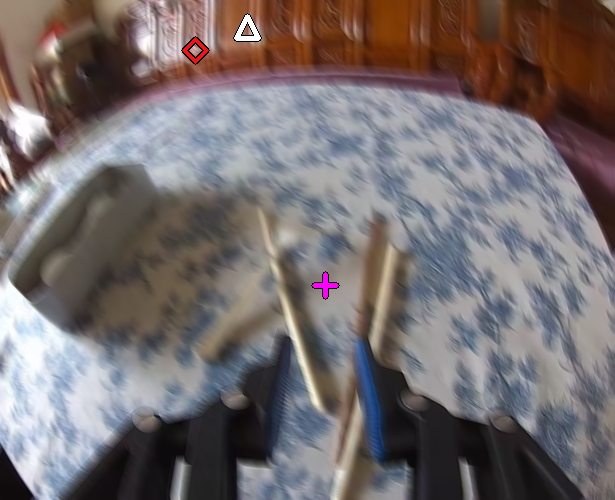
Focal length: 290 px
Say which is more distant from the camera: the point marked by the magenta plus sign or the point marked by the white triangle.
point marked by the white triangle
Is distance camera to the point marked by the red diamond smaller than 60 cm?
No
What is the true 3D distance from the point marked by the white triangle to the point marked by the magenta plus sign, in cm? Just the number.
139.4
